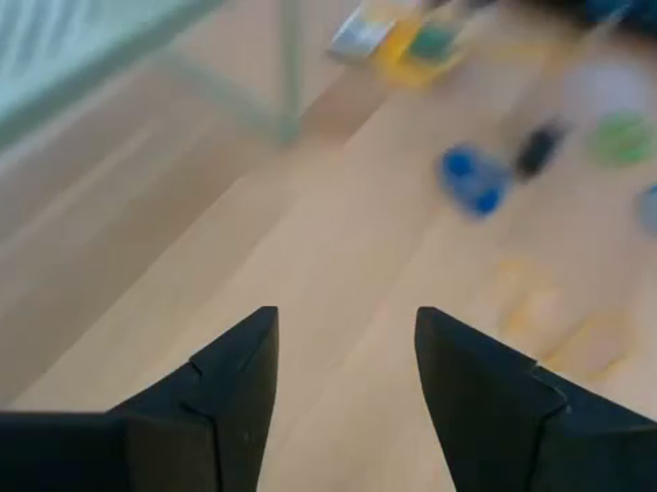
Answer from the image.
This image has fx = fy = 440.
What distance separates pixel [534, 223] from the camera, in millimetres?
337 millimetres, roughly.
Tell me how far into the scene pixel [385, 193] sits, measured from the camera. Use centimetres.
Somewhere near 33.8 centimetres.
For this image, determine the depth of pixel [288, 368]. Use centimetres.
Close to 26.7 centimetres.
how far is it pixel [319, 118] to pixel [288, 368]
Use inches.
I'd say 8.2 inches.
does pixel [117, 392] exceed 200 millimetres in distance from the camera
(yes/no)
Yes.
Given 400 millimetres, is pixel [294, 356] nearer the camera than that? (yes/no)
Yes.
